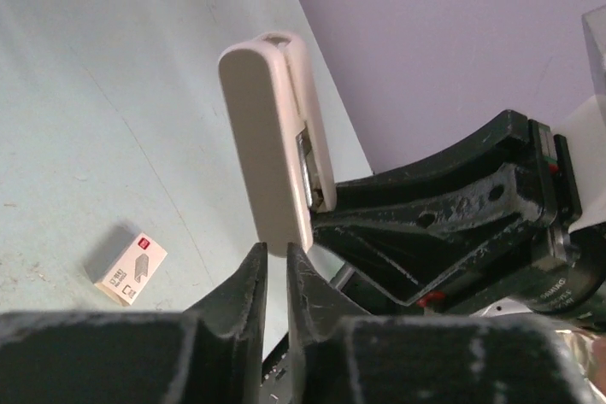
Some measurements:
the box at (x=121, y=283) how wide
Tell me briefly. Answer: To grasp the box at (x=121, y=283), the gripper must open about 2.9cm.
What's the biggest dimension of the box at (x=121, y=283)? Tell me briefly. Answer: The physical length of the box at (x=121, y=283) comes to roughly 5.5cm.
